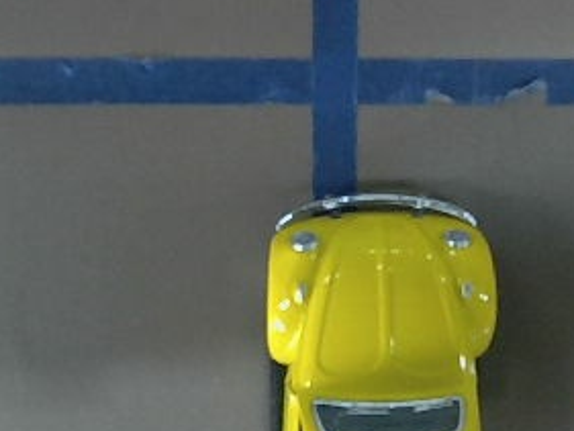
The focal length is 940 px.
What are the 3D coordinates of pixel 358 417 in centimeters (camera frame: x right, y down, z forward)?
(1.4, 4.0, 18.4)

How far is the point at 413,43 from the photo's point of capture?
0.207m

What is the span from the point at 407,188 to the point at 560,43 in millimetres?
45

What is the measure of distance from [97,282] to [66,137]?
0.033 metres

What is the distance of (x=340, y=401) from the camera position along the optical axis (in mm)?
185

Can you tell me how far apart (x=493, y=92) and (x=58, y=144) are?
96mm

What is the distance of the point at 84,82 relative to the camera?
206 millimetres

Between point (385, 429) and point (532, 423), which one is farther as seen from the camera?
point (532, 423)

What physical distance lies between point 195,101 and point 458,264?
0.219 feet

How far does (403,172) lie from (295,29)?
39 millimetres

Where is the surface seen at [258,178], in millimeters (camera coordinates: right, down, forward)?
(-6, -8, 209)

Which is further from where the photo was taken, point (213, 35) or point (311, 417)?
point (213, 35)

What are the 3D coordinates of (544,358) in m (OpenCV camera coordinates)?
(0.059, 0.033, 0.217)

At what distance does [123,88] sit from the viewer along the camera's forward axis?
206 millimetres

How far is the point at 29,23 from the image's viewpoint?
0.204 metres

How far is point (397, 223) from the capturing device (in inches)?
7.78

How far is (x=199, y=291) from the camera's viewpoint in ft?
0.697

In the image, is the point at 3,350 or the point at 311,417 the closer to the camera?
the point at 311,417

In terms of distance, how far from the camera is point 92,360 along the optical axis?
213 mm

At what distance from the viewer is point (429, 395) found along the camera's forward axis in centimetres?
18.6
